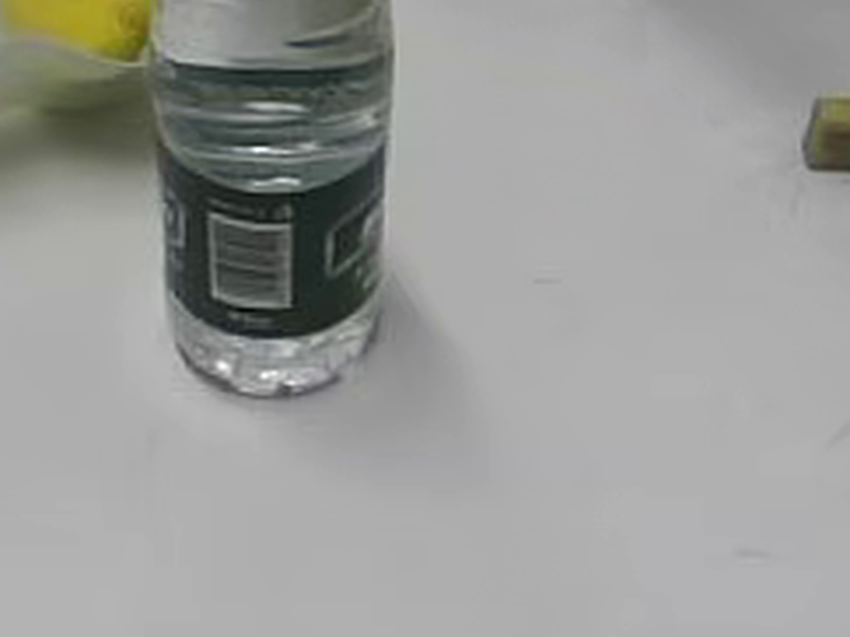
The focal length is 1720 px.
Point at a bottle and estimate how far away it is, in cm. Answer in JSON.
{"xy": [271, 22], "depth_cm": 38.2}
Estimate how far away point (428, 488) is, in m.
0.449
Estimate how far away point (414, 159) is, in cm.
53.9
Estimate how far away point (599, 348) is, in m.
0.488
